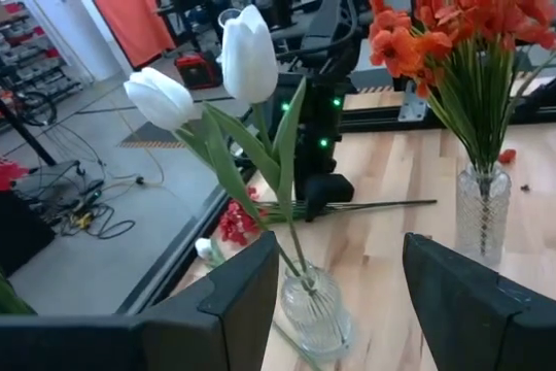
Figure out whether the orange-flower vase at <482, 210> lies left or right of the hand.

right

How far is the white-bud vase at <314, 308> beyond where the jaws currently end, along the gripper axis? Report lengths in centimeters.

around 16.8 centimeters

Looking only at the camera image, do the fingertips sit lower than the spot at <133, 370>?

no

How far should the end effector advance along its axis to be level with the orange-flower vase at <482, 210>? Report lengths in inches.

around 9.1 inches

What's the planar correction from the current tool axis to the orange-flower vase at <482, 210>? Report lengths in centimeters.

17.2 centimeters right, then 8.9 centimeters down

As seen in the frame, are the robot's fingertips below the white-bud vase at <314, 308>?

no

